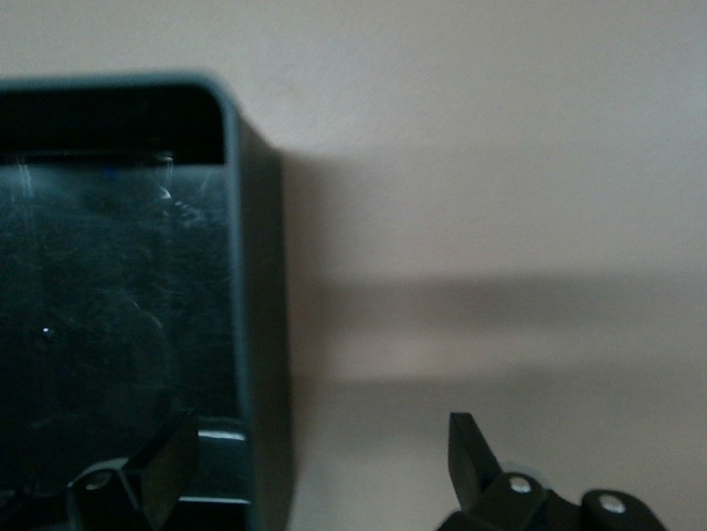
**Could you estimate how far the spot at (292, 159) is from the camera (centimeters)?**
The depth is 24.0 centimeters.

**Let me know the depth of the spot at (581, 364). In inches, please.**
About 9.6 inches.

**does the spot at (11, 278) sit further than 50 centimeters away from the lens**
nope

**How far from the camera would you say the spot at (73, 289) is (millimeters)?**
About 259 millimeters.

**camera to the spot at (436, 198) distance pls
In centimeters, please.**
Estimated at 23.7 centimeters.

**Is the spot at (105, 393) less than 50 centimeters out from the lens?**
yep

